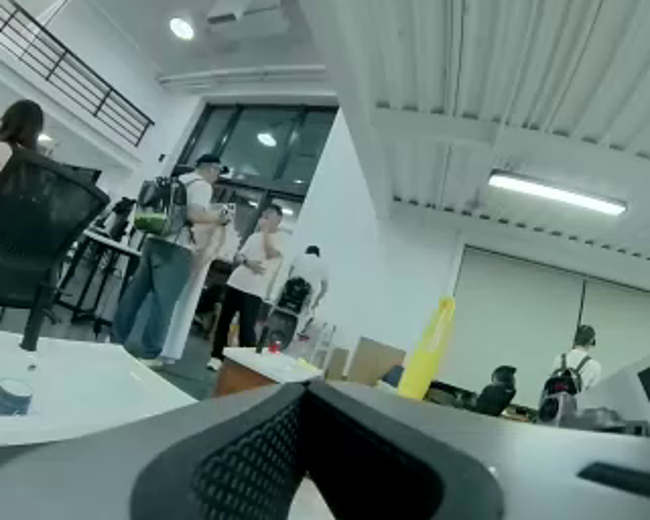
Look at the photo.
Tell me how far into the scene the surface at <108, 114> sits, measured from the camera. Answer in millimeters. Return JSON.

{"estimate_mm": 4652}

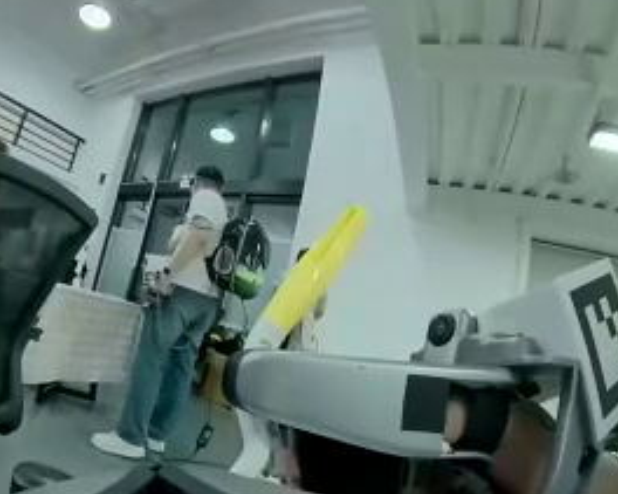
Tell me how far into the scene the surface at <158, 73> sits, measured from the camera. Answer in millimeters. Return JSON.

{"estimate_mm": 5058}

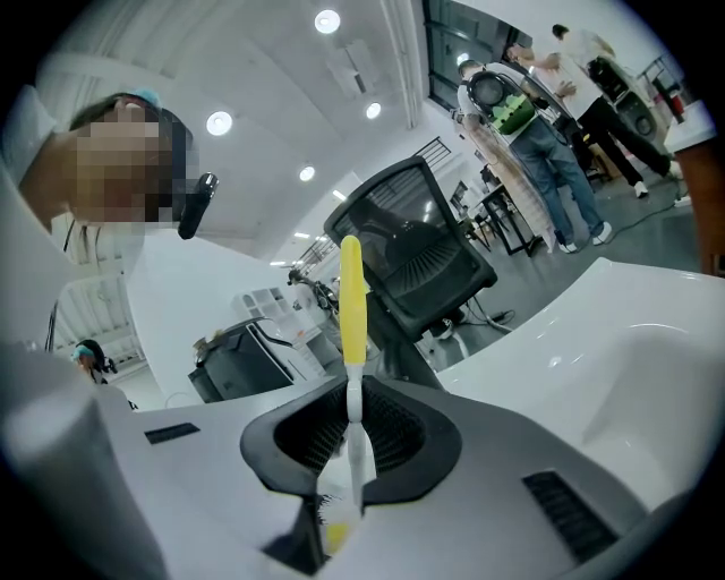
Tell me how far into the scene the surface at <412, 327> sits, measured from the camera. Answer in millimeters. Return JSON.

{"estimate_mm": 636}

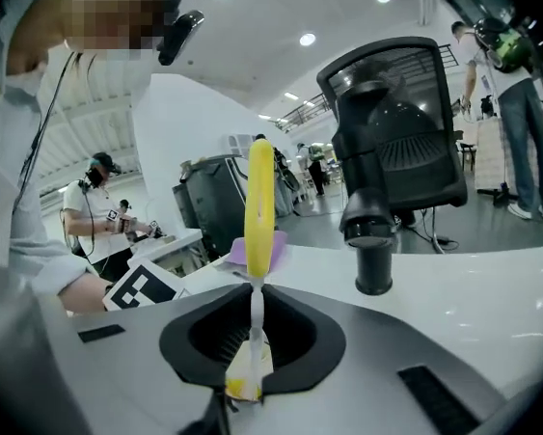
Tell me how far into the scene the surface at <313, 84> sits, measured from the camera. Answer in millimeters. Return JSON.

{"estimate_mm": 4002}

